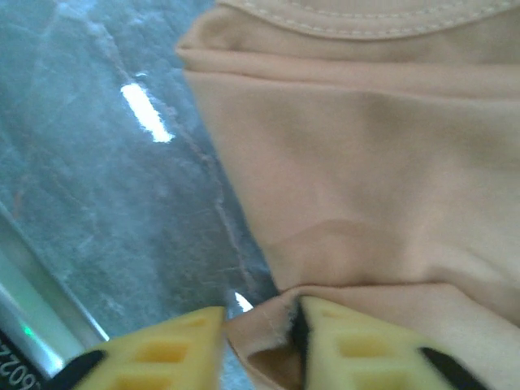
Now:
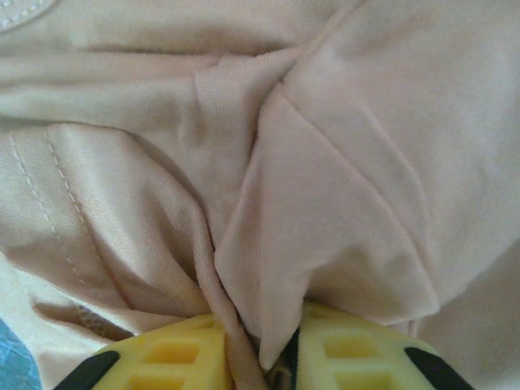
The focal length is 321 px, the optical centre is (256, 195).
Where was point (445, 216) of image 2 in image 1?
out of view
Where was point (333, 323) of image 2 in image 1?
moved
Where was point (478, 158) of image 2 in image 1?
out of view
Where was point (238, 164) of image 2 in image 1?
out of view
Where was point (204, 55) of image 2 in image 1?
out of view
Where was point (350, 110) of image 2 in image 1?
out of view
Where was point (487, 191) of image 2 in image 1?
out of view
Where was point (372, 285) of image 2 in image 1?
out of view
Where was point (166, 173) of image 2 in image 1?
out of view
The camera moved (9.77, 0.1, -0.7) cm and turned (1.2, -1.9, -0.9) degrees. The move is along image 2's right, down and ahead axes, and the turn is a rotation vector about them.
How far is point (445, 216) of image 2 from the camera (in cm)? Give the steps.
Match in image 1: out of view, so can't triangulate
Depth by eye: about 8.0 cm
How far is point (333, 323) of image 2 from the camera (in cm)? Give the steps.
Match in image 1: it moved, so can't triangulate
Depth by eye: about 7.4 cm
